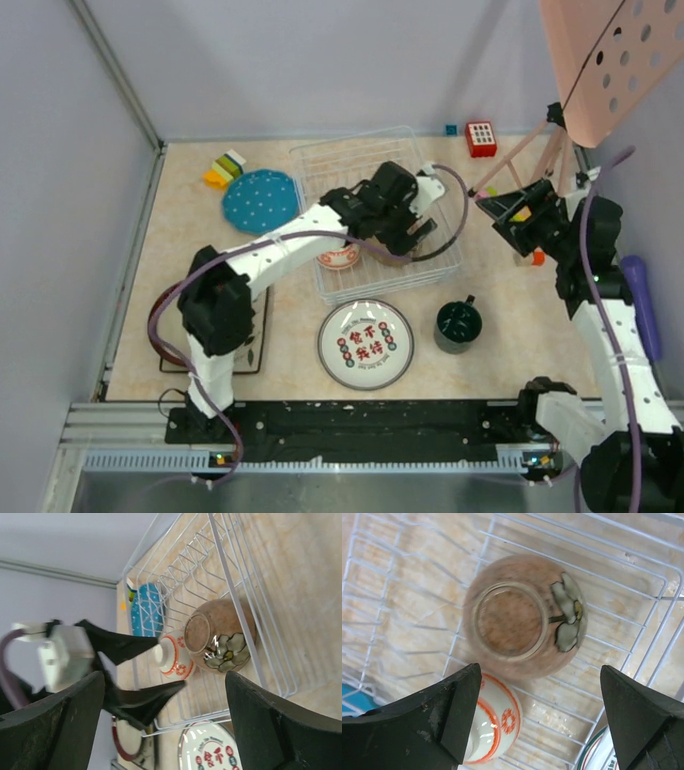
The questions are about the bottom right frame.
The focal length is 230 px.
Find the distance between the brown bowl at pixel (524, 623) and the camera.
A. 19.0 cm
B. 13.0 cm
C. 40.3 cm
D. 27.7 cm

A. 19.0 cm

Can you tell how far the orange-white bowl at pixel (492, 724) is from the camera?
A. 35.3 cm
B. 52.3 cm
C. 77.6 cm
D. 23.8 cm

D. 23.8 cm

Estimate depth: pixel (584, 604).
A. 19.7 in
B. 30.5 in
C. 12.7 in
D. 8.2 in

D. 8.2 in

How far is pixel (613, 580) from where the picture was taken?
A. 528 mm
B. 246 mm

B. 246 mm

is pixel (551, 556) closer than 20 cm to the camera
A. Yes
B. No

B. No

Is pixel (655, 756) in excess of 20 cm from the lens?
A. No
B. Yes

A. No

